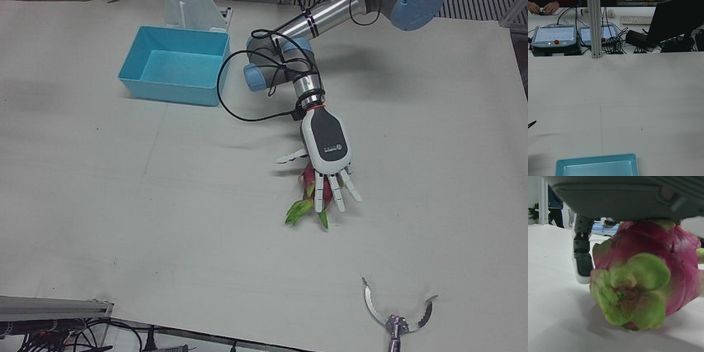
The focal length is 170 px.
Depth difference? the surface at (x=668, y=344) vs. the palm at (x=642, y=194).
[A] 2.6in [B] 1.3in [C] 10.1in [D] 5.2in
[A] 2.6in
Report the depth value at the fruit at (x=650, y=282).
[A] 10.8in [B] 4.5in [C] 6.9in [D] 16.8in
[B] 4.5in
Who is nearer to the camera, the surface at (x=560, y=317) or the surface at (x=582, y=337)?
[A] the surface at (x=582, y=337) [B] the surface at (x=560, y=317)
[A] the surface at (x=582, y=337)
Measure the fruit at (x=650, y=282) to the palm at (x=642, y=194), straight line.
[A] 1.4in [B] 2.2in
[B] 2.2in
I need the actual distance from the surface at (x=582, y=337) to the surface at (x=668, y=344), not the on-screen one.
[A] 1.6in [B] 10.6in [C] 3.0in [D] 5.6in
[C] 3.0in
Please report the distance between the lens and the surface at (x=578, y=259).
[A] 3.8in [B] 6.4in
[B] 6.4in
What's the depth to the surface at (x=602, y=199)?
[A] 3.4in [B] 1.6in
[A] 3.4in
